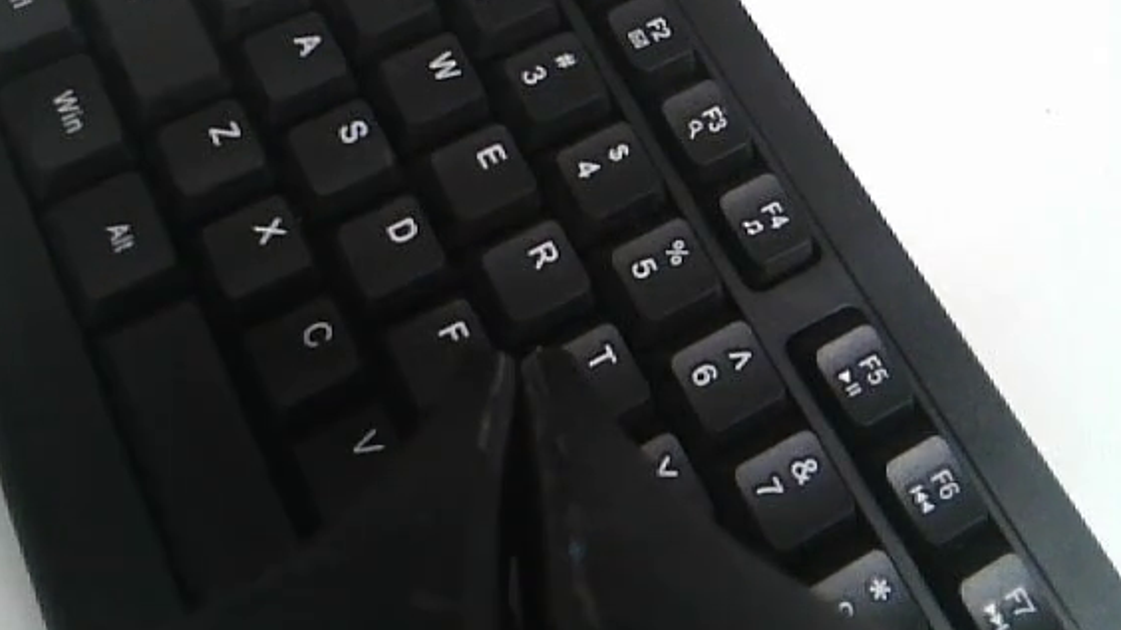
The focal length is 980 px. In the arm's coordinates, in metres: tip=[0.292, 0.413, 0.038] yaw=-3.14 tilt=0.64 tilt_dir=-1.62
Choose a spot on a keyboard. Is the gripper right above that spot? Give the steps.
Keyboard: at (392, 88)
Where the gripper would land: (502, 476)
Offset right in the image ≈ -0.020 m
Offset up in the image ≈ 0.062 m
Image right, in the arm's axes = (cos(yaw), sin(yaw)) = (cos(-3.14), sin(-3.14)) = (-1.000, -0.002)
Image up, in the arm's axes = (-sin(yaw), cos(yaw)) = (0.002, -1.000)
Move = offset right · image right + offset up · image up = -0.020 · (-1.000, -0.002) + 0.062 · (0.002, -1.000) = (0.020, -0.062) m
New position = tip + move = (0.292, 0.413) + (0.020, -0.062) = (0.312, 0.351) m
Length of the move = √(0.020² + (-0.062)²) = 0.065 m
Lined up (within 0.02 m)? 0.065 ≥ 0.02, so no
